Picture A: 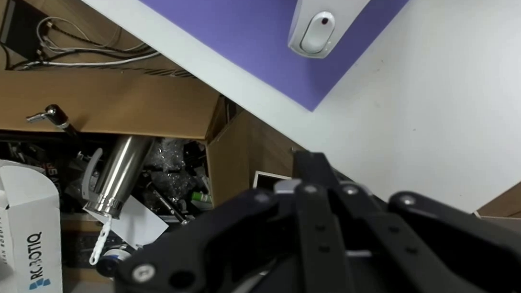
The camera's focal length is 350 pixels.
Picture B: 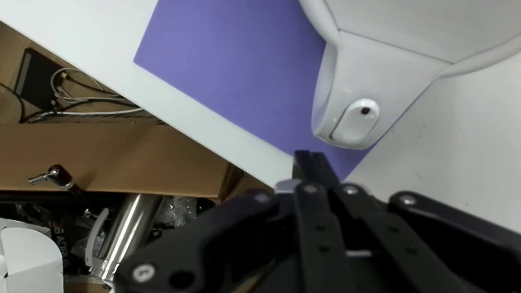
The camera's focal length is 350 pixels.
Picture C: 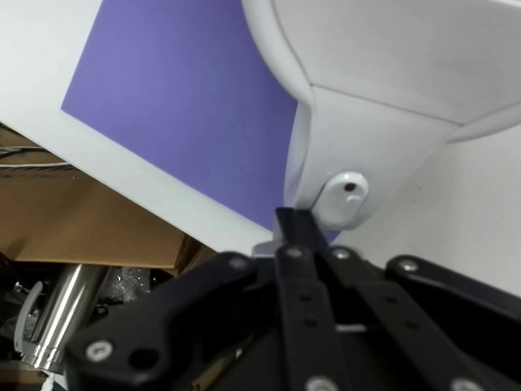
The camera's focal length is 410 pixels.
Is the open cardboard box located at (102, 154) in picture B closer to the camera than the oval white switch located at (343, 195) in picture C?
No.
